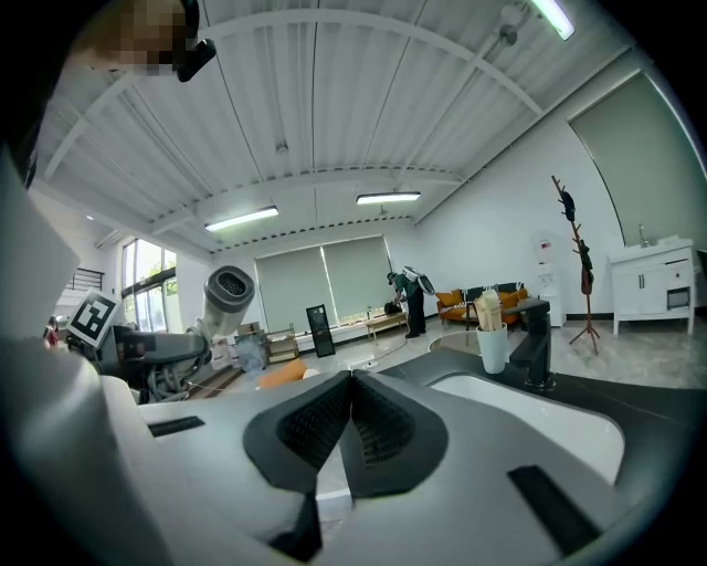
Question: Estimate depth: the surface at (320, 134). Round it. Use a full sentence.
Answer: The camera sees the surface at (320, 134) at a depth of 1.48 m.

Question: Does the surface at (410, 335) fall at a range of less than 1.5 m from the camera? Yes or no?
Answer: no

